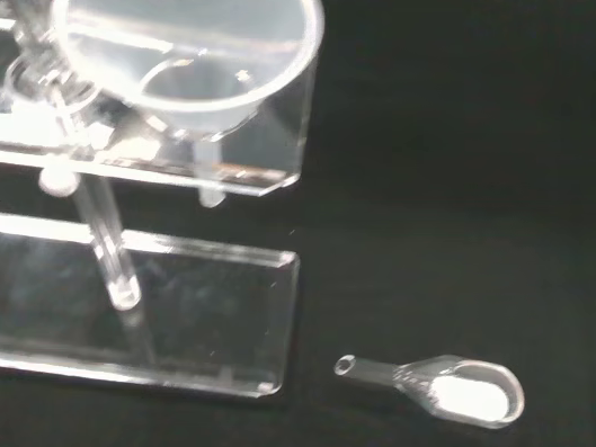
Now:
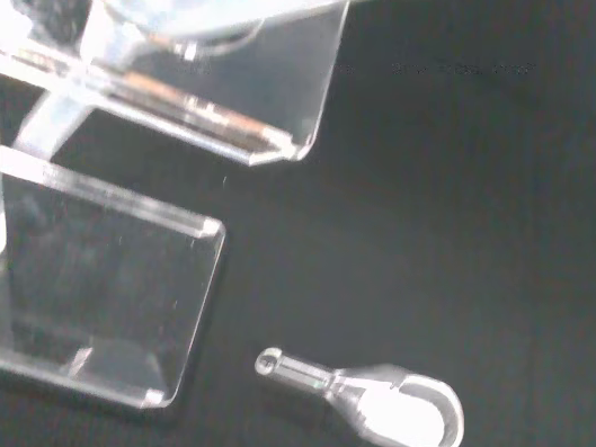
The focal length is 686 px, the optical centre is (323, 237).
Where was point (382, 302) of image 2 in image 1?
[440, 306]
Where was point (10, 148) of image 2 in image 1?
[131, 229]
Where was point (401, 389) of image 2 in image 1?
[461, 375]
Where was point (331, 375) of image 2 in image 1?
[398, 370]
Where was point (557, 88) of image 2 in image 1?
[590, 95]
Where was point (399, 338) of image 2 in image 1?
[458, 335]
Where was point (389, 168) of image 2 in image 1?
[435, 194]
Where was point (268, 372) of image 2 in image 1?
[345, 372]
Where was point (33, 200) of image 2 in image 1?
[154, 263]
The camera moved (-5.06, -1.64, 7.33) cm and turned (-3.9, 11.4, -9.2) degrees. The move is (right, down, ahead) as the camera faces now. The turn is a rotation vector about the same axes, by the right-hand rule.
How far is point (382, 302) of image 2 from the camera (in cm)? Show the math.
Same point in image 1: (440, 306)
Lens distortion: small
Corrected for the turn = (440, 306) rotated by (3.9, -11.4, 9.2) degrees = (294, 265)
Disparity in x = 294 - 382 = -88 px
Pixels from centre = 294 - 323 = -29 px
Depth = (focal length * move right - pixels from centre * move ahead) / disparity = (686 * (-5.06) - (-29) * 7.33) / (-88) = (-3471.16 - (-212.57)) / (-88) = -3258.59 / (-88) = 37.0 cm
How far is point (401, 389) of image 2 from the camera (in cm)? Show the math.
Same point in image 1: (461, 375)
Lens distortion: small
Corrected for the turn = (461, 375) rotated by (3.9, -11.4, 9.2) degrees = (303, 334)
Disparity in x = 303 - 401 = -98 px
Pixels from centre = 303 - 323 = -20 px
Depth = (focal length * move right - pixels from centre * move ahead) / disparity = (686 * (-5.06) - (-20) * 7.33) / (-98) = (-3471.16 - (-146.6)) / (-98) = -3324.56 / (-98) = 33.9 cm
